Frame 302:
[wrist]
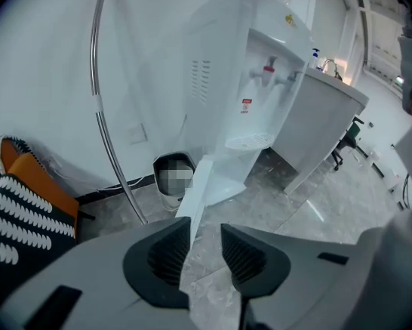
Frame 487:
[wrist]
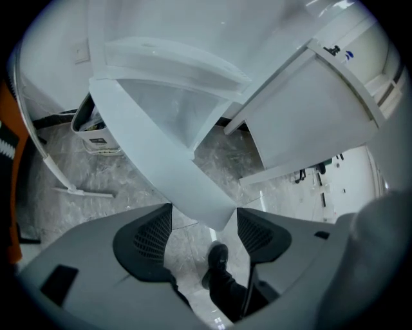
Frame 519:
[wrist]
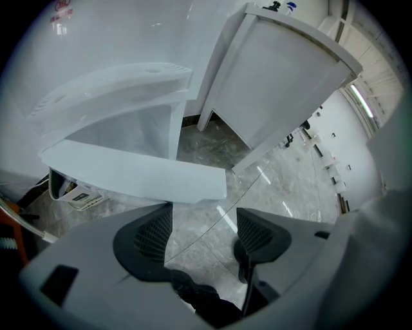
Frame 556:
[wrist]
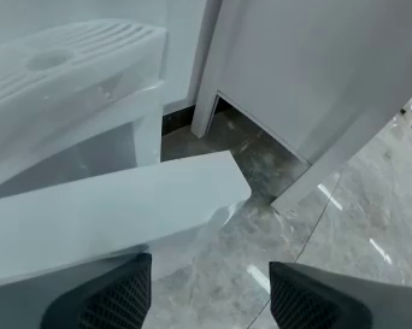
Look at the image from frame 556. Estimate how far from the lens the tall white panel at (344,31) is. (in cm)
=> 25.2
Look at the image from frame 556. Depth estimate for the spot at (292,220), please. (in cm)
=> 57.0
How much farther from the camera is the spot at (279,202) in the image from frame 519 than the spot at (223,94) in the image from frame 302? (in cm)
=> 42.8
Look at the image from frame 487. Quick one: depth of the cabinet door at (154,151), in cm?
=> 8.1
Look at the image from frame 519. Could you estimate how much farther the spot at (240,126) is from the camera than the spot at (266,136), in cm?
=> 8.6
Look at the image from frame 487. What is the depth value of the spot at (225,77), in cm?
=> 11.6
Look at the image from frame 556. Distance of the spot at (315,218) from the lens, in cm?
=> 59.5
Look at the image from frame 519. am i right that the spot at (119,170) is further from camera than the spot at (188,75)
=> No
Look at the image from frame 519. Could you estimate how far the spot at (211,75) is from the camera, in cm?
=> 42.4
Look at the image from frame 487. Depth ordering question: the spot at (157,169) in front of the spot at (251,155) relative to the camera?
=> Yes
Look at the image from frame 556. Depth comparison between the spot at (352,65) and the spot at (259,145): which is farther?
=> spot at (259,145)
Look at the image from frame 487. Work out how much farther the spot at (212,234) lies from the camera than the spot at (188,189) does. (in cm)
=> 36.0
